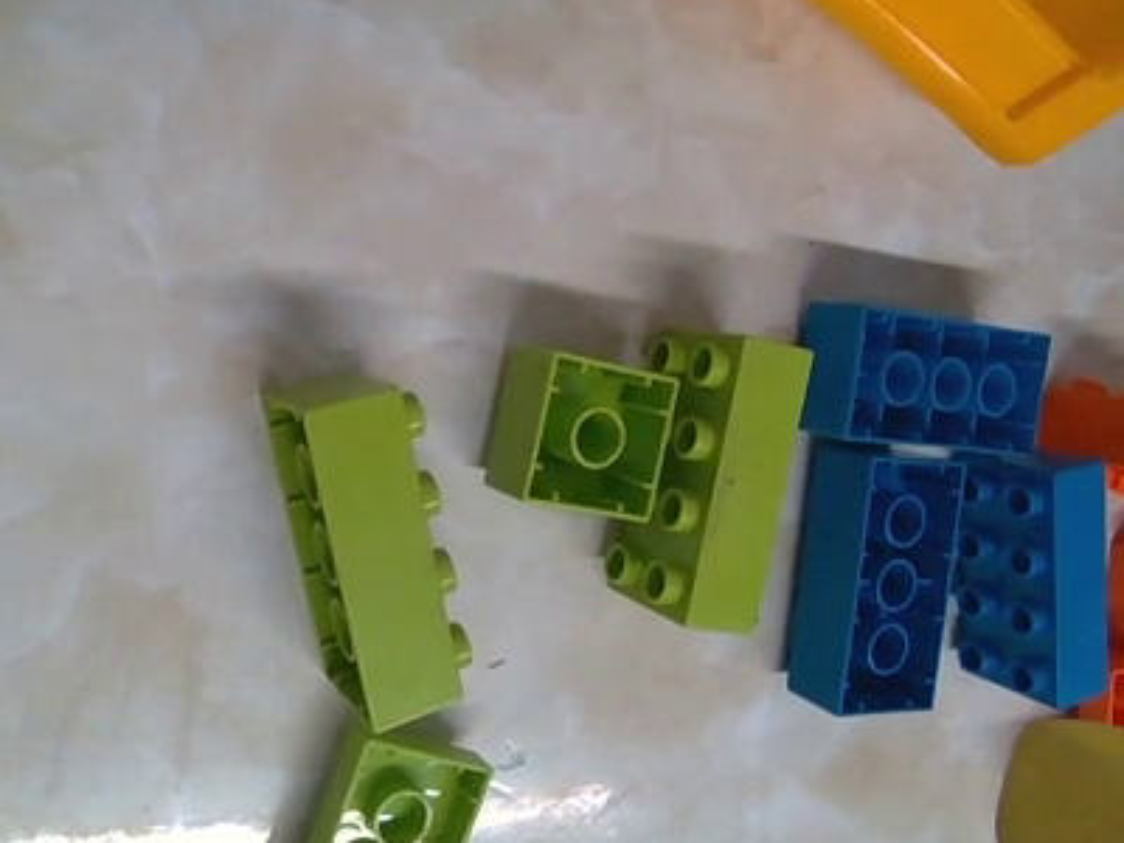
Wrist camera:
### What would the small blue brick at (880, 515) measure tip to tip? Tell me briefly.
Roughly 6.4 cm at its longest.

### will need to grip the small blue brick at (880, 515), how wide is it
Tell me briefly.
roughly 3.8 cm

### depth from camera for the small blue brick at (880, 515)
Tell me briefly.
Close to 26.9 cm.

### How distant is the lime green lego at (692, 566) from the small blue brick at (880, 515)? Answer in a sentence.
It's about 6.3 cm.

